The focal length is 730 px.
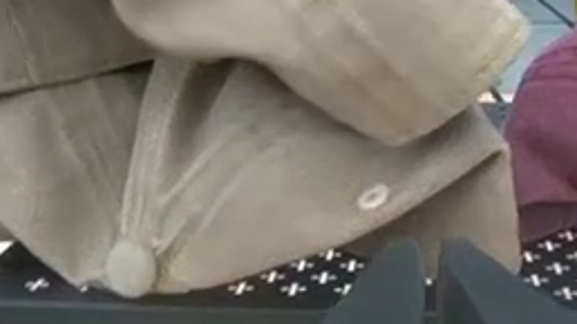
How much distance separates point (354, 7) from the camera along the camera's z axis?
18.2 cm

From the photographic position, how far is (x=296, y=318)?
0.22 meters

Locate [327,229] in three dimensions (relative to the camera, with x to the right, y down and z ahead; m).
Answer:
(0.012, 0.019, 0.211)

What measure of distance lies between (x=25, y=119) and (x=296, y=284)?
0.10m

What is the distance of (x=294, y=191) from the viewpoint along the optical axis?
21.4 cm

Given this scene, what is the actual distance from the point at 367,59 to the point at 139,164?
0.289ft

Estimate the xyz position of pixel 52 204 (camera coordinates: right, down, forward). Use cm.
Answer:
(-7.5, 1.4, 24.3)

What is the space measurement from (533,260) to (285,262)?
0.09 meters

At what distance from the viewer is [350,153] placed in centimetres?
20.7

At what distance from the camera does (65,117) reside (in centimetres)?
24.8

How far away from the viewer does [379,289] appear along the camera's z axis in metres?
0.09

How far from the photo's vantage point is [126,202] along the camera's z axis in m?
0.24

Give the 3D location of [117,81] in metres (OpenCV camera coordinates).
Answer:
(-0.058, -0.028, 0.259)

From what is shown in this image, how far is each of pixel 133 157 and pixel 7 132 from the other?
0.04m

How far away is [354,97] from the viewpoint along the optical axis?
7.52 inches

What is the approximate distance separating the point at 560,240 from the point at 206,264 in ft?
0.42

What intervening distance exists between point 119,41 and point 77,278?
8.1cm

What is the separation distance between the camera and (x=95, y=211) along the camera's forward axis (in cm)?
24.8
